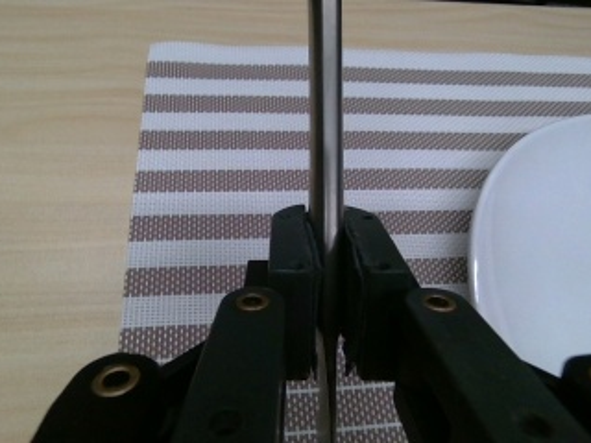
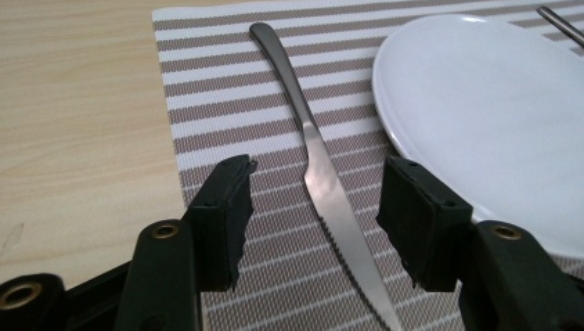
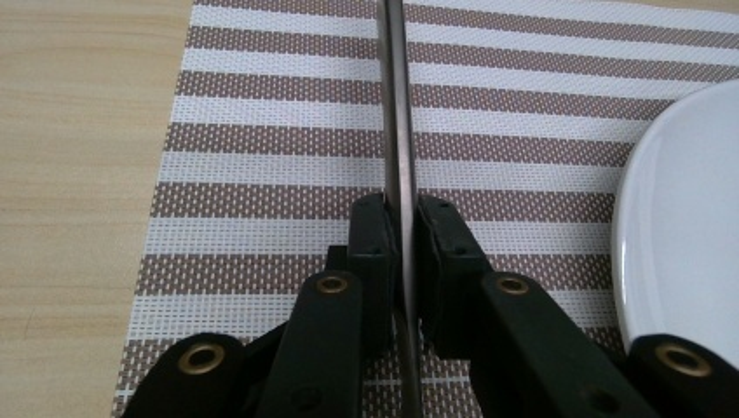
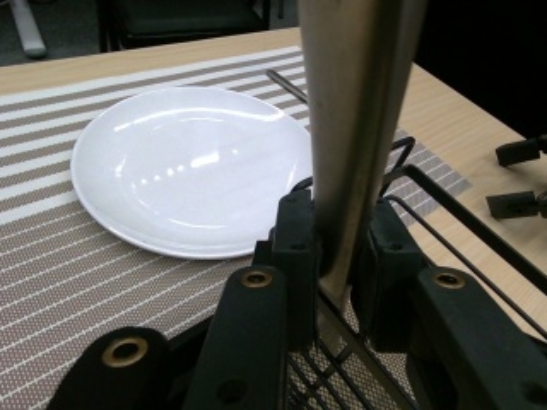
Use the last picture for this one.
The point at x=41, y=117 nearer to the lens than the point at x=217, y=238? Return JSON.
{"result": false}
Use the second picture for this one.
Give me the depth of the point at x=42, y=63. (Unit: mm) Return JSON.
{"result_mm": 199}
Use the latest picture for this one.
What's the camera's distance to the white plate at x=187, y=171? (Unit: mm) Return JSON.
{"result_mm": 315}
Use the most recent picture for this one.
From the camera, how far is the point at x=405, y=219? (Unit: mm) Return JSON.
{"result_mm": 322}
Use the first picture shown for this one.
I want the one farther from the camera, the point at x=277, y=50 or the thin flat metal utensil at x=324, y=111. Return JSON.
{"result": "point at x=277, y=50"}
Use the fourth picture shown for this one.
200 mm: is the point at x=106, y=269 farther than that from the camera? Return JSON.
{"result": true}
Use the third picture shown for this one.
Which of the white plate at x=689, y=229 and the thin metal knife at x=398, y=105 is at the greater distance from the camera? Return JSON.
{"result": "white plate"}
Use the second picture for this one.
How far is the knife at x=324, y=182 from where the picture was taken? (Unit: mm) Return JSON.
{"result_mm": 176}
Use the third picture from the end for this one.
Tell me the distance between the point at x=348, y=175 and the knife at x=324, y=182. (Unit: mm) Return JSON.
{"result_mm": 17}
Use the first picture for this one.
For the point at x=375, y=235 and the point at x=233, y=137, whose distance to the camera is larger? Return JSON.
{"result": "point at x=233, y=137"}
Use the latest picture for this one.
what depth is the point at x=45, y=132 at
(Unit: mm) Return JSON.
{"result_mm": 328}
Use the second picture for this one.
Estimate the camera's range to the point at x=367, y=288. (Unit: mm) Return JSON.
{"result_mm": 150}
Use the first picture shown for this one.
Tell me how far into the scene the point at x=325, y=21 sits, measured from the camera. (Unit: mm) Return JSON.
{"result_mm": 82}
